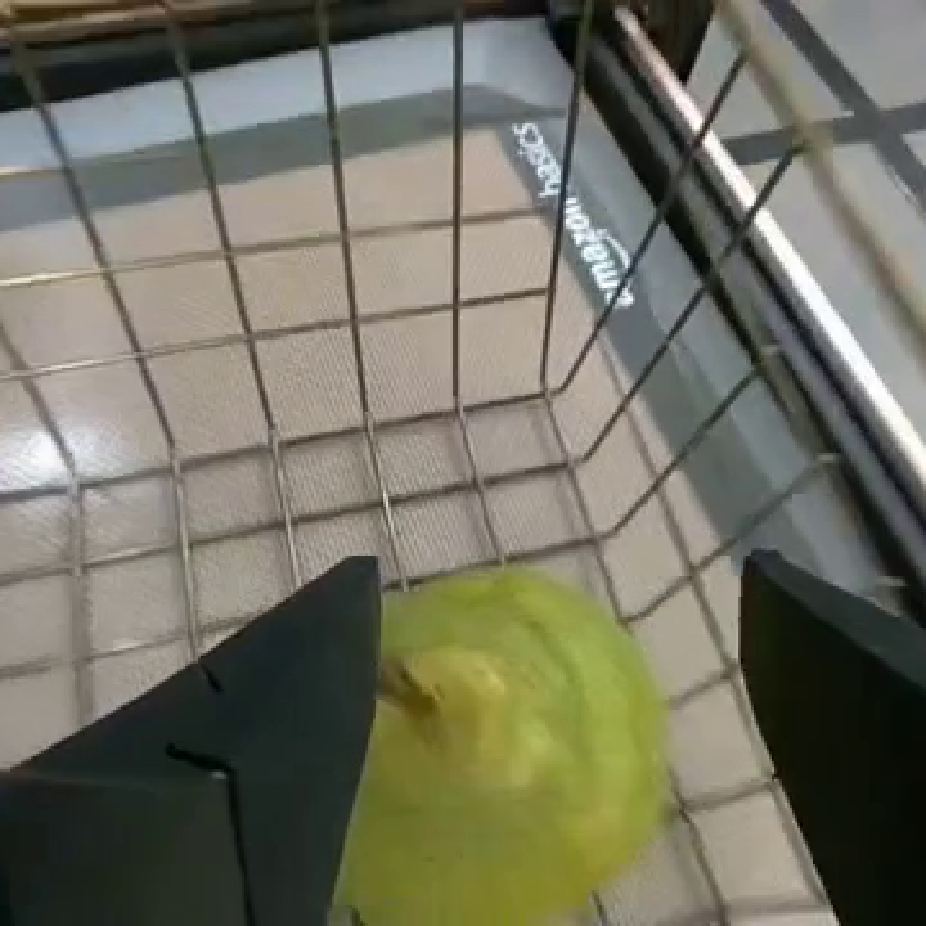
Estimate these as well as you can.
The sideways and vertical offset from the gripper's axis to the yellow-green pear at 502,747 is 1.0 centimeters to the left and 4.3 centimeters down.
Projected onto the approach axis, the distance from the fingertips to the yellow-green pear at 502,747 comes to 2.3 centimeters.
